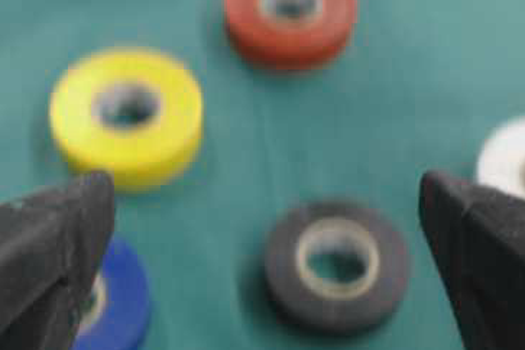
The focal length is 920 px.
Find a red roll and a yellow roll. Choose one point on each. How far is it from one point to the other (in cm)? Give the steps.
Red roll: pixel (291, 3), depth ≈ 52.0 cm
Yellow roll: pixel (126, 104), depth ≈ 47.7 cm
Offset in the image plane ≈ 10.5 cm
Depth offset = 52.0 - 47.7 = 4.3 cm
Total distance = √(offset in the image plane² + depth offset²) = √(10.5² + 4.3²) = 11.3 cm
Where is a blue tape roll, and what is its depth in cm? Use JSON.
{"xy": [110, 342], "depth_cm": 38.4}
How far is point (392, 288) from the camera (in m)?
0.407
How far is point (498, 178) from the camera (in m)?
0.446
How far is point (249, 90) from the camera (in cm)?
49.5
